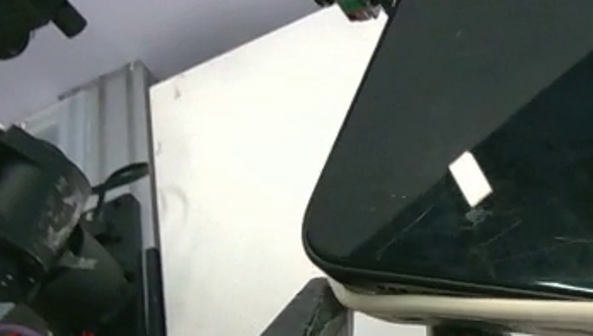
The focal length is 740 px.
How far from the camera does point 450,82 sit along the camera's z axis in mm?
122

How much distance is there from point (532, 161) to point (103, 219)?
1.801 ft

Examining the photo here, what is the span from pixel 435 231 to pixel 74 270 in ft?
1.421

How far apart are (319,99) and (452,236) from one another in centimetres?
52.6

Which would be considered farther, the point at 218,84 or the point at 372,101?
the point at 218,84

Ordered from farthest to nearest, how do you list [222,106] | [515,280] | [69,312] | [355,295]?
[222,106] → [69,312] → [355,295] → [515,280]

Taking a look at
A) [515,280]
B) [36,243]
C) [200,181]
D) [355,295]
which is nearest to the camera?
[515,280]

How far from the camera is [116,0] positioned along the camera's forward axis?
73.9 centimetres

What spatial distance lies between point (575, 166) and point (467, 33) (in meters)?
0.037

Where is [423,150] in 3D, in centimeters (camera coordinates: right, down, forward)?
(2.0, -0.3, 11.7)

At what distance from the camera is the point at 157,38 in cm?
76.9

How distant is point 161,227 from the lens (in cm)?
60.1

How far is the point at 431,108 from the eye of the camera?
12.1 cm

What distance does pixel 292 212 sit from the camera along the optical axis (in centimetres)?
55.3

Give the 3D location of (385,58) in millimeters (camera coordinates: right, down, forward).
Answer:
(16, -20, 135)

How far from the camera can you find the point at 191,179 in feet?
2.051

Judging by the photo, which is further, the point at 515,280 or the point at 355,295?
the point at 355,295

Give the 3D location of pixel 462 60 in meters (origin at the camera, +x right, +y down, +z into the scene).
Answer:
(0.028, -0.018, 0.123)

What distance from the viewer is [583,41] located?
4.36 inches

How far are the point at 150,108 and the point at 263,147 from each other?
0.155 metres

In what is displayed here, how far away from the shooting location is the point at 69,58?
2.527ft

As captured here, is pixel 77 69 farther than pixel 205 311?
Yes
